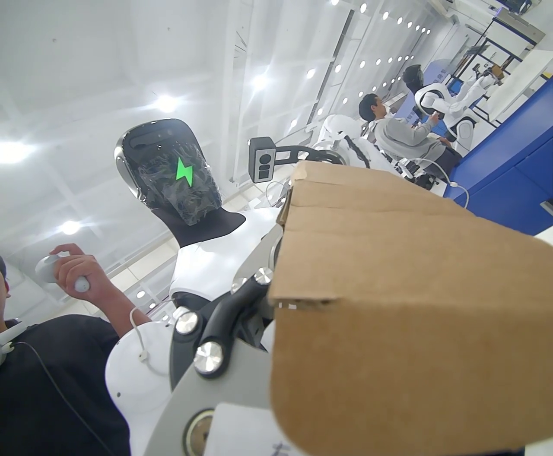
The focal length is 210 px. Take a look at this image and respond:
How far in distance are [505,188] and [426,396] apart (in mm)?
1128

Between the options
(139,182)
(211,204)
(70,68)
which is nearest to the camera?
(139,182)

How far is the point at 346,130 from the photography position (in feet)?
1.141

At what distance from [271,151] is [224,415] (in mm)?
284

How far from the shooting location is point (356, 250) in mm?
72

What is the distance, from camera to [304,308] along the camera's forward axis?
0.178 ft

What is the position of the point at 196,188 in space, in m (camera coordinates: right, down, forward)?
(-0.180, -0.060, 0.431)

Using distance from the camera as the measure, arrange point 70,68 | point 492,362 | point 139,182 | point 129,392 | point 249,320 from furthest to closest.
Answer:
point 70,68
point 139,182
point 129,392
point 249,320
point 492,362

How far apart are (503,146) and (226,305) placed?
127.8cm

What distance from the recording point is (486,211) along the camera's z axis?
0.862 metres

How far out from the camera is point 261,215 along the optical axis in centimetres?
46.2

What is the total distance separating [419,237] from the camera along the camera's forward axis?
78 millimetres

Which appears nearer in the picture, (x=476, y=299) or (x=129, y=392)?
(x=476, y=299)

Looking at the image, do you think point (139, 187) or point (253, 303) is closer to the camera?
point (253, 303)

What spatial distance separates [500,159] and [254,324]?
1.162m

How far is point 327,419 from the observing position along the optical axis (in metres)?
0.046

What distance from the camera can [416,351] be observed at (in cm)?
5.1

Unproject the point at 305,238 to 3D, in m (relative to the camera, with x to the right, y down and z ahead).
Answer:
(0.009, 0.008, 0.077)

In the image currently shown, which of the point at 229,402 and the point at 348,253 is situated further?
the point at 348,253

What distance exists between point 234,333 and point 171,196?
0.398m

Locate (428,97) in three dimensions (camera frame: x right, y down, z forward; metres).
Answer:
(1.307, -1.068, 1.803)

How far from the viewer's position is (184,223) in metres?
0.437

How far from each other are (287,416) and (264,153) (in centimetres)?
28.3
